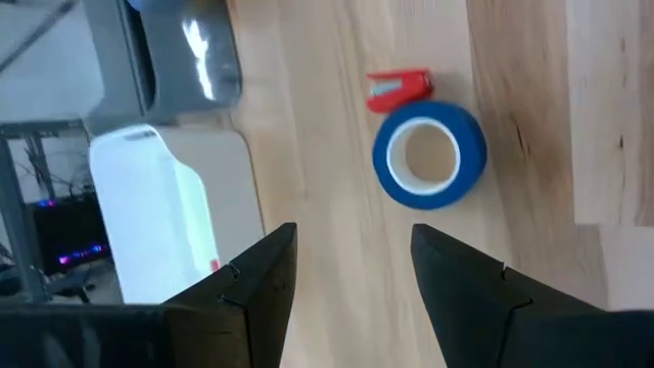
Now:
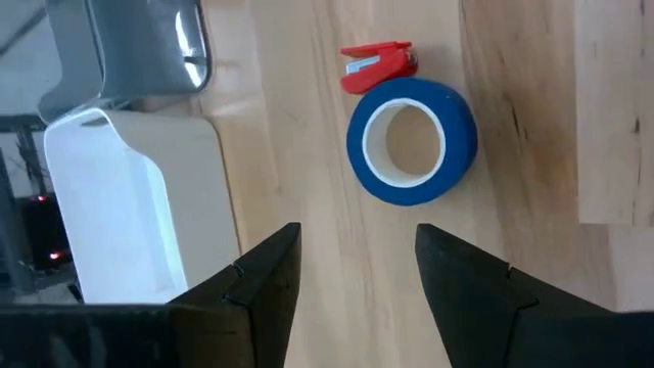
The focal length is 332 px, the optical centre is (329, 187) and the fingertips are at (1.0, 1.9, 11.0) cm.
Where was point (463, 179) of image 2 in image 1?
[474, 187]
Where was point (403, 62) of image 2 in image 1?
[421, 87]
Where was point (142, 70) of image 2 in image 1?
[181, 89]
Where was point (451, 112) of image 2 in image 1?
[464, 130]
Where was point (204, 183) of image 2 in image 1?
[237, 190]
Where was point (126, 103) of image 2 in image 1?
[167, 119]
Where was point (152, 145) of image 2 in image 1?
[194, 157]
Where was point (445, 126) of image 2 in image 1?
[459, 142]
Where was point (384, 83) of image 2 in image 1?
[405, 104]
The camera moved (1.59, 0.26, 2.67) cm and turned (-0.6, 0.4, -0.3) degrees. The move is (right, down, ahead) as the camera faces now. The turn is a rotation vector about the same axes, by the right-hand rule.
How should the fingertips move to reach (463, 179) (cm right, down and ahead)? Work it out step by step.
Match in image 1: (474, 187)
Lens distortion: small
With the camera's turn undone = (474, 187) rotated by (0.6, -0.4, 0.3) degrees = (471, 184)
Shift in x = 471 - 463 = 8 px, too small to triangulate
Estimated depth ≈ 17.3 cm
Right of the camera = (x - centre x) × depth / focal length = (463 - 329) × 17.3 / 332 = 7.0 cm
Down from the camera = (y - centre y) × depth / focal length = (179 - 187) × 17.3 / 332 = -0.4 cm
Offset = (right, down, depth) - fingertips = (7.0, -0.4, 17.3) - (1.0, 1.9, 11.0) = (6.0, -2.3, 6.3) cm
If I closed now, would that point be between the fingertips? no
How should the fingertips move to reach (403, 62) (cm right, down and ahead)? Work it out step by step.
Match in image 1: (421, 87)
Lens distortion: small
With the camera's turn undone = (421, 87) rotated by (0.6, -0.4, 0.3) degrees = (419, 84)
Shift in y = 84 - 62 = 22 px
Pixels from centre = 84 - 187 = -103 px
Depth = (focal length × move down - pixels from centre × move ahead) / shift = (332 × 0.26 - (-103) × 2.67) / 22 = (86.32 - (-275.01)) / 22 = 361.33 / 22 = 16.4 cm
Right of the camera = (x - centre x) × depth / focal length = (403 - 329) × 16.4 / 332 = 3.7 cm
Down from the camera = (y - centre y) × depth / focal length = (62 - 187) × 16.4 / 332 = -6.2 cm
Offset = (right, down, depth) - fingertips = (3.7, -6.2, 16.4) - (1.0, 1.9, 11.0) = (2.7, -8.1, 5.4) cm
If I closed now, would that point be between the fingertips? no
